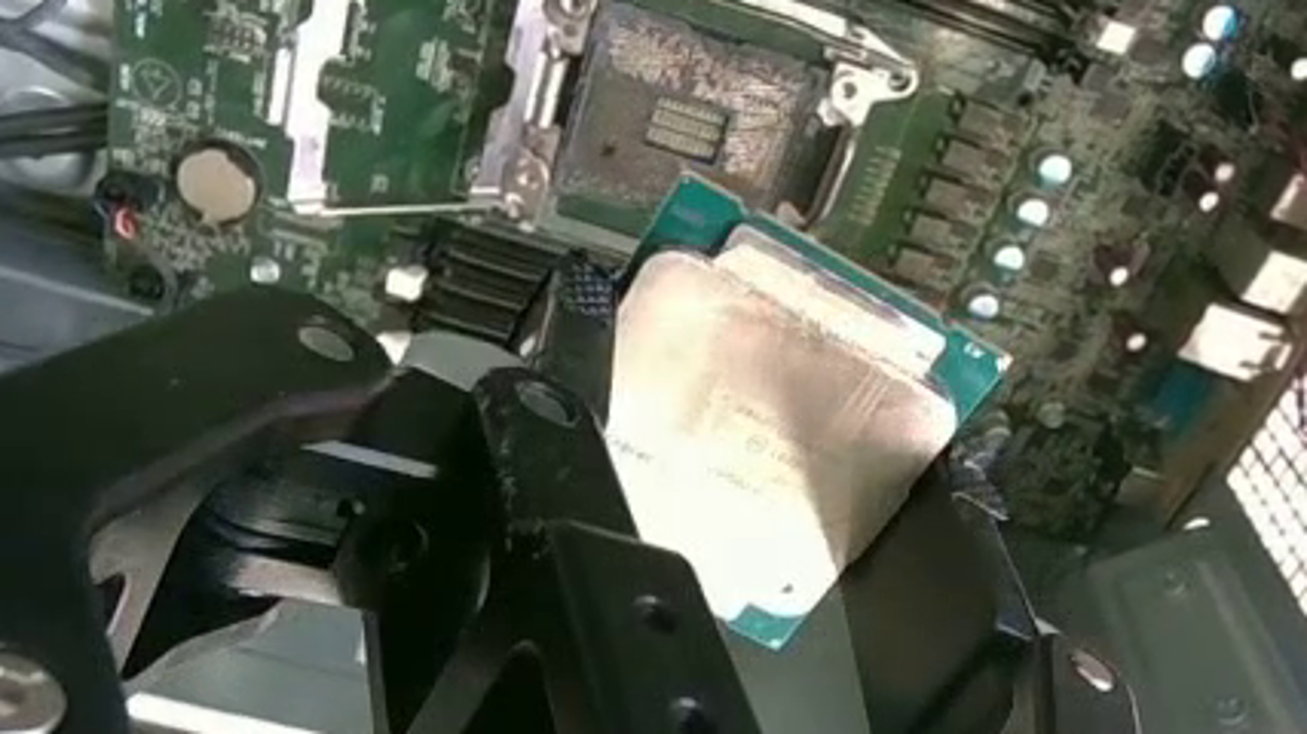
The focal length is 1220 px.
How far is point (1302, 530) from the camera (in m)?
0.29
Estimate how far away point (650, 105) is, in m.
0.30
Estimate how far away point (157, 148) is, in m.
0.32
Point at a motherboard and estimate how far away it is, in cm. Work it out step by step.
Pixel: (1017, 29)
Opposite edges: (111, 146), (1299, 146)
Span in pixels = 1299 − 111 = 1188 px
Actual span ≈ 30.3 cm
Distance = focal length × actual span / span in pixels = 1220 × 30.3 / 1188 = 31.1 cm
